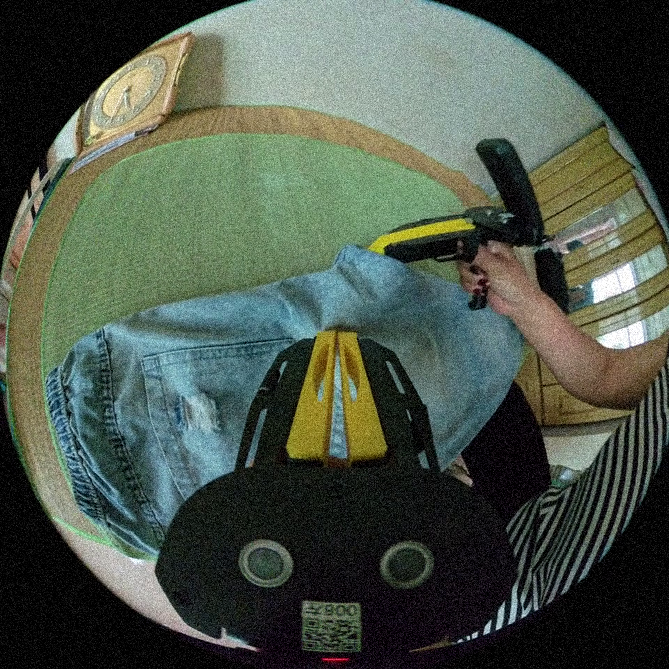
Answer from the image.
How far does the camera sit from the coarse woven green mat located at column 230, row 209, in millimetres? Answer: The photo places the coarse woven green mat located at column 230, row 209 at a depth of 257 mm.
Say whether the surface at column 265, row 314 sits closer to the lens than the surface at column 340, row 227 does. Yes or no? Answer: yes
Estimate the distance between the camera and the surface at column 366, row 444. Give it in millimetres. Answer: The range from the camera to the surface at column 366, row 444 is 65 mm.
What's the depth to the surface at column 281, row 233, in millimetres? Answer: The distance between the camera and the surface at column 281, row 233 comes out to 286 mm.
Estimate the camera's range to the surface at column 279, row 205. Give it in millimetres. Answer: The camera is separated from the surface at column 279, row 205 by 295 mm.
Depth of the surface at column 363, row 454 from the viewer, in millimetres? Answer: In this image, the depth of the surface at column 363, row 454 is roughly 63 mm.
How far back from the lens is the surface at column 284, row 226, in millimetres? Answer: The distance between the camera and the surface at column 284, row 226 comes out to 291 mm.
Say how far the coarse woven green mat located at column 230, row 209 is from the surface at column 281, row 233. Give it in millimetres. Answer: The Euclidean distance from the coarse woven green mat located at column 230, row 209 to the surface at column 281, row 233 measures 105 mm.
